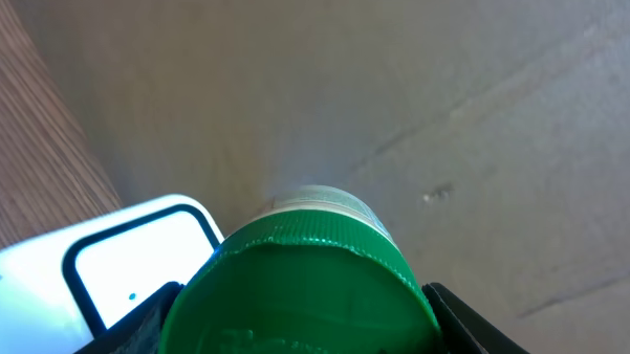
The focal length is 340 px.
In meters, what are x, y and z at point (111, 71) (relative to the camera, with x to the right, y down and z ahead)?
(-0.186, -0.096, 0.307)

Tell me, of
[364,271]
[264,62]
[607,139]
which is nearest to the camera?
[364,271]

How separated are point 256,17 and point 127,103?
0.142 meters

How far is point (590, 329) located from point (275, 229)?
0.245 m

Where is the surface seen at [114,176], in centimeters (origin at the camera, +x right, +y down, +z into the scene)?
(-17.9, 0.0, 30.1)

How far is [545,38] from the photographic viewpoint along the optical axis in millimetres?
209

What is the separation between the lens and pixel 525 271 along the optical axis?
0.726 feet

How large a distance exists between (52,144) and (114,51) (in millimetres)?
100

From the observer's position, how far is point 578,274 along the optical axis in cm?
21.3

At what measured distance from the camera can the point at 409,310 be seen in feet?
0.227

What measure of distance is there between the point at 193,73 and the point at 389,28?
16.1 centimetres

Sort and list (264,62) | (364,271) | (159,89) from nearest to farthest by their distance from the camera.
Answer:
1. (364,271)
2. (264,62)
3. (159,89)

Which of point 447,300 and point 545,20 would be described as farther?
point 545,20

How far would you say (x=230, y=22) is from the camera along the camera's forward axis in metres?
0.271

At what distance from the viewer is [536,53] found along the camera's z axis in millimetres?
211

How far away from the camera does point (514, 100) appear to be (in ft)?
0.708

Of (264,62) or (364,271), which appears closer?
(364,271)

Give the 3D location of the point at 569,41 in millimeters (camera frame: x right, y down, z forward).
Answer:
(155, -82, 205)

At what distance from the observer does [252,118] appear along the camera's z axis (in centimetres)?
26.9

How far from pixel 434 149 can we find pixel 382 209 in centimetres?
5.5

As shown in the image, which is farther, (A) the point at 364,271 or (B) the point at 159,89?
(B) the point at 159,89

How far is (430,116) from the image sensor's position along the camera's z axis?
23.1 centimetres

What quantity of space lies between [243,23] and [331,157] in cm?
12.8
